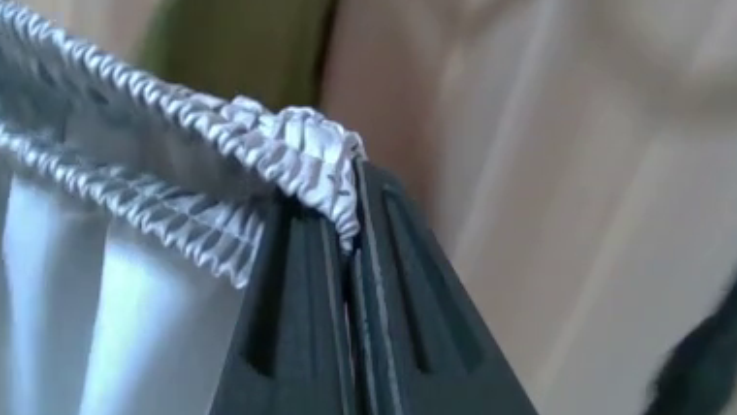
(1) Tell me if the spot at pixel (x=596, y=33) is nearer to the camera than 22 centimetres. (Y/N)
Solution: N.
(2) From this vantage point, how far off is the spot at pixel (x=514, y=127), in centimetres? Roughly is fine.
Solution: 54 centimetres.
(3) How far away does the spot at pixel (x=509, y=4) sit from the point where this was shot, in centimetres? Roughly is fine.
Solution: 51 centimetres.
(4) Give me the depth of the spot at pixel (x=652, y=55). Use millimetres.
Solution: 480 millimetres.
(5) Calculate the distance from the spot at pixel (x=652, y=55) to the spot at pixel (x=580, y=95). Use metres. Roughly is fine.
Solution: 0.06 metres.
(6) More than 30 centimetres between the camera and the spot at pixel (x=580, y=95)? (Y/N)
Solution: Y.
